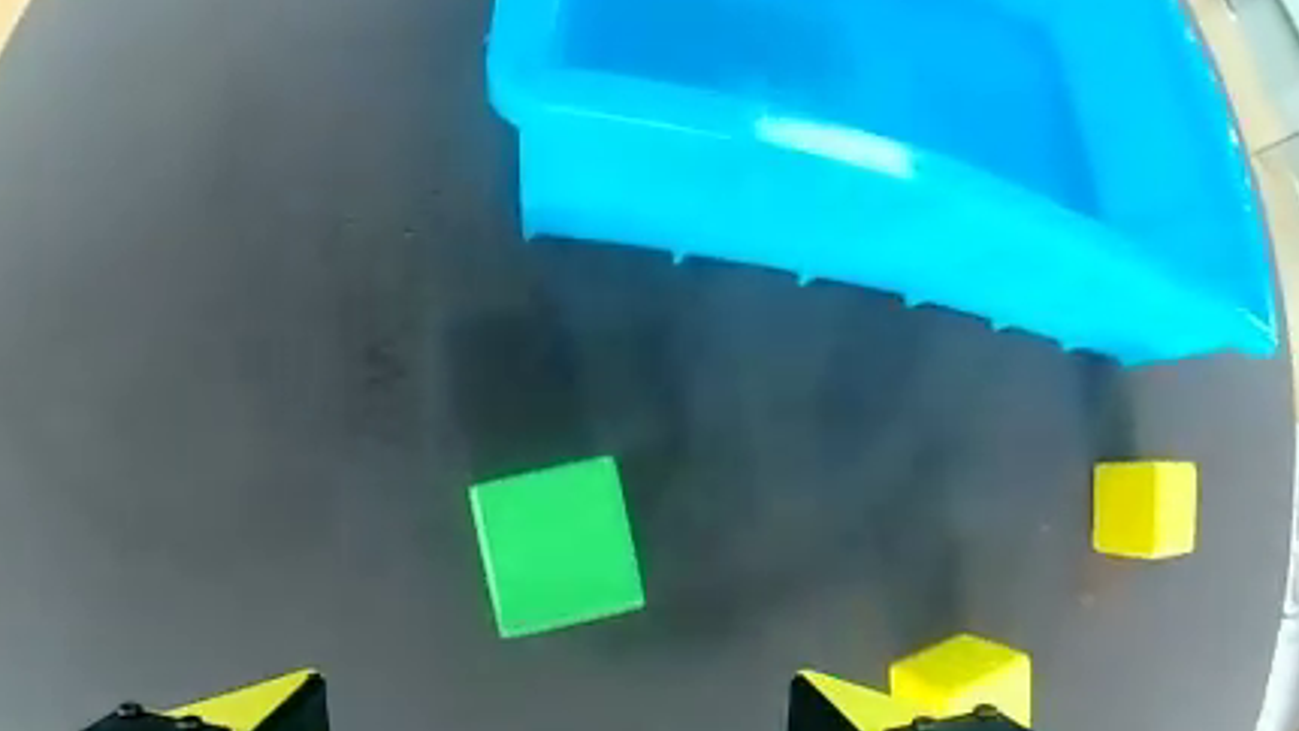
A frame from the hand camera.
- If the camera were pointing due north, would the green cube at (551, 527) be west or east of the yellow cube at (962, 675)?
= west
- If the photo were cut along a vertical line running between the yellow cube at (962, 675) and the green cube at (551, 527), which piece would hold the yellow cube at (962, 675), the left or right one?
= right
